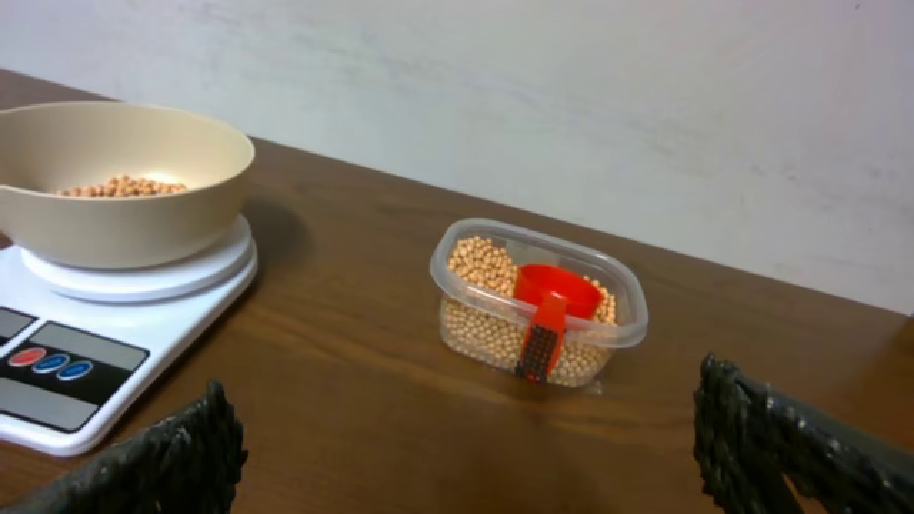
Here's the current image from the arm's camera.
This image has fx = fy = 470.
The bowl at [74, 143]: lateral and vertical shift needed to align the TCP? Answer: In the plane at right angles to the fingers, the tool must move to align with the bowl at [74, 143] by 29.0 centimetres to the left and 0.4 centimetres up.
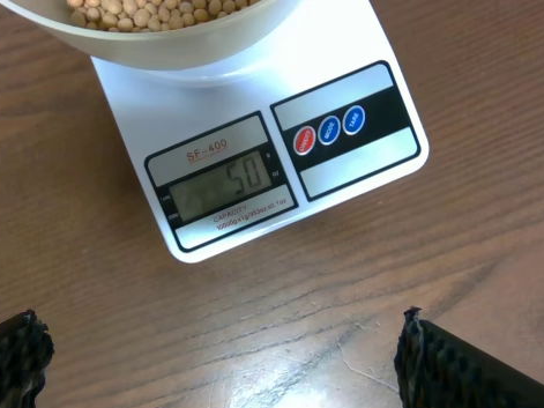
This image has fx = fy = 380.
The scale at [270, 132]: lateral and vertical shift needed to align the TCP? Answer: In the plane at right angles to the fingers, the tool must move to align with the scale at [270, 132] by 2.4 centimetres to the right and 2.1 centimetres up.
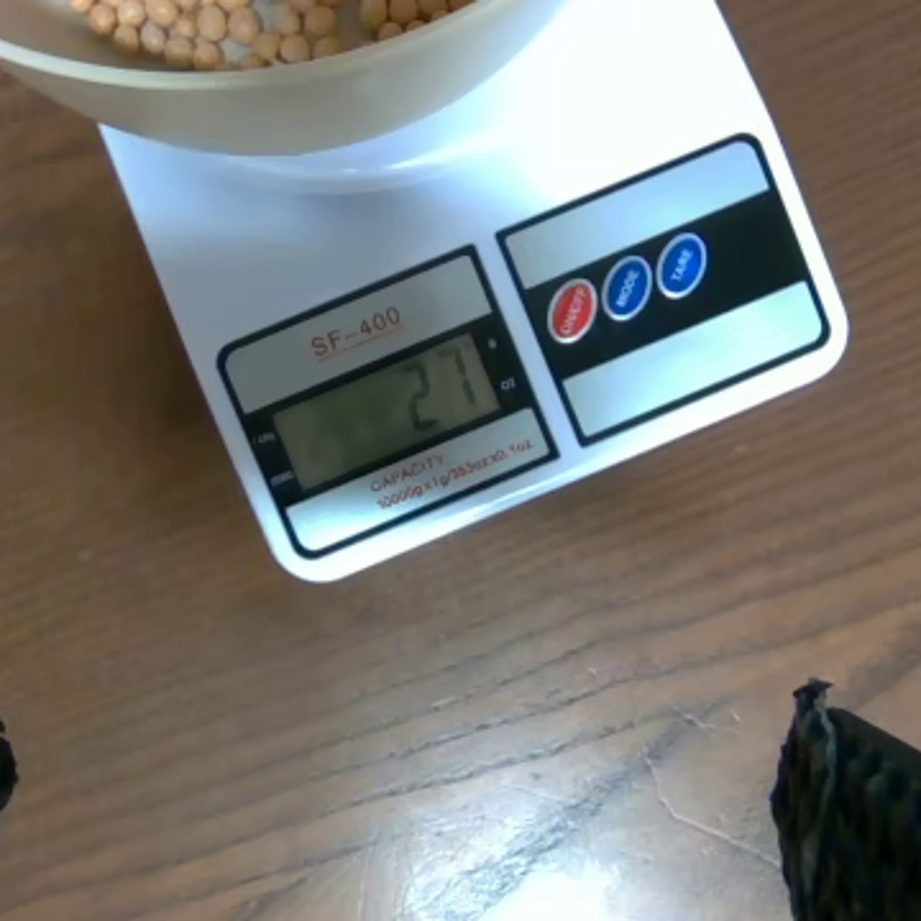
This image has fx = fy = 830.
The scale at [497, 292]: lateral and vertical shift needed to align the TCP? Answer: In the plane at right angles to the fingers, the tool must move to align with the scale at [497, 292] by 2.4 centimetres to the right and 2.1 centimetres up.
